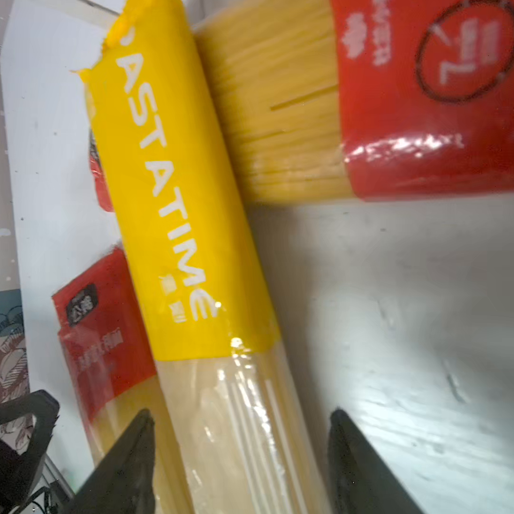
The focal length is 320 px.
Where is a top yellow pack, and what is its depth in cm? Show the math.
Location: (178, 208)
Edge pixels: (120, 16), (220, 357)
Apparent size = √((220 - 120)² + (357 - 16)²) = 355 px
Actual size ≈ 14.9 cm
Distance from the camera = focal length · actual size / apparent size = 320 · 14.9 / 355 = 13.4 cm
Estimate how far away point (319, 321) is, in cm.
14.2
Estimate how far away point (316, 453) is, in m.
0.147
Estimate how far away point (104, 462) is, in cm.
7.3
